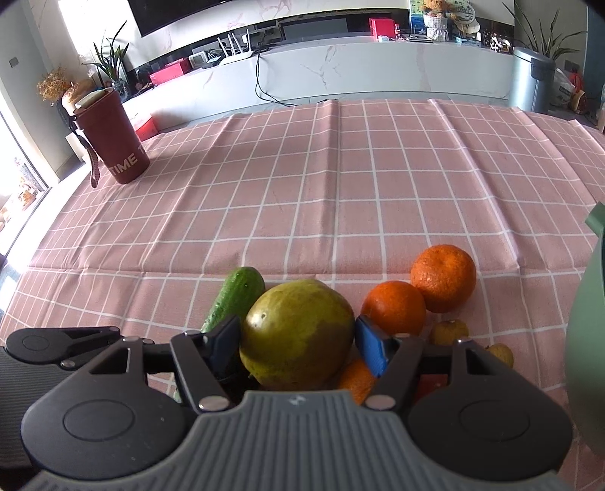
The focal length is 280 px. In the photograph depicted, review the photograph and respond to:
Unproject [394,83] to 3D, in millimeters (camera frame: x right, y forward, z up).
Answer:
(525, 1280, 936)

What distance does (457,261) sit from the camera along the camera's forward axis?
15.6 centimetres

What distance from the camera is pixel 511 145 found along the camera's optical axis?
0.908 ft

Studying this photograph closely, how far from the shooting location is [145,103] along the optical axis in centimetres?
145.6

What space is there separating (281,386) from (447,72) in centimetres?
169.7

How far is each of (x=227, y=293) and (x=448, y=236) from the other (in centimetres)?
17.8

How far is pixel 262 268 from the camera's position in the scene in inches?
9.01

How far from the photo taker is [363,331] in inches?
4.62

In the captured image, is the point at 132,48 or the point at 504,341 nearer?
the point at 504,341

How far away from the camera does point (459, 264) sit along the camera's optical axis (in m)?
0.155

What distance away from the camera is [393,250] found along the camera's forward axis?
215 millimetres

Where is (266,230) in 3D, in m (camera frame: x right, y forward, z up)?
(-0.029, 0.255, 0.022)

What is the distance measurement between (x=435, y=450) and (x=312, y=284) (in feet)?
0.325

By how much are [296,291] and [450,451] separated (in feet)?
0.322

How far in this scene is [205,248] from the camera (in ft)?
0.848

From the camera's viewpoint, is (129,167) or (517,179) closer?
(517,179)

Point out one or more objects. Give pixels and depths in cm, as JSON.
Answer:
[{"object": "dark red cup marked TIME", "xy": [113, 136], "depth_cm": 33.4}]
